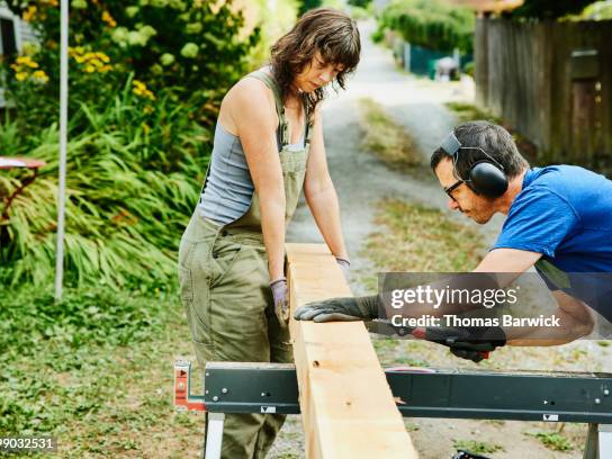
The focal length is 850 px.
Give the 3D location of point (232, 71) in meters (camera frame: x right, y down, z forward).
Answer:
(-0.94, -2.01, 10.79)

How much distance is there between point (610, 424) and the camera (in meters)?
2.85

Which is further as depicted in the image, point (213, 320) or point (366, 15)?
point (366, 15)

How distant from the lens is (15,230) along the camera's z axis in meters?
7.36

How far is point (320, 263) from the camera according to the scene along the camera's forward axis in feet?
11.6

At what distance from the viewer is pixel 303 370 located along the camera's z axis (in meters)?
2.64

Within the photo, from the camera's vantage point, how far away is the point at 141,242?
7.69 metres

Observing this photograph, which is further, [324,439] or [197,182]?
[197,182]

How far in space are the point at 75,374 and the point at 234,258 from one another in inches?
101

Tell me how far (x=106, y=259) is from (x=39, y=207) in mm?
824

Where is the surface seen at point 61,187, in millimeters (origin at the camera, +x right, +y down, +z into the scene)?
(-1886, -325, 6550)

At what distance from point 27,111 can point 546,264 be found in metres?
7.33

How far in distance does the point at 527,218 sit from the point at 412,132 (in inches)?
524

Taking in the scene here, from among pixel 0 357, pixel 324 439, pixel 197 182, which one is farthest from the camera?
pixel 197 182

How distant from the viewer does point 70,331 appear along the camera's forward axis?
604 centimetres

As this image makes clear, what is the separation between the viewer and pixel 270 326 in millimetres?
3481

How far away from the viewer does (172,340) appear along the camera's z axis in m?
6.11

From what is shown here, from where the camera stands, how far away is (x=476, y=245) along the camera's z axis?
28.7 ft

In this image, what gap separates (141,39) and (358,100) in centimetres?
1134

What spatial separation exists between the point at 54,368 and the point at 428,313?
136 inches

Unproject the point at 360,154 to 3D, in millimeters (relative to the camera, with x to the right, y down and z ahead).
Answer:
(868, -1189, 13452)

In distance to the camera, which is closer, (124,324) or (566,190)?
(566,190)

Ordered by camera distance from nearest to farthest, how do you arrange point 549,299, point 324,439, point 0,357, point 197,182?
point 324,439, point 549,299, point 0,357, point 197,182
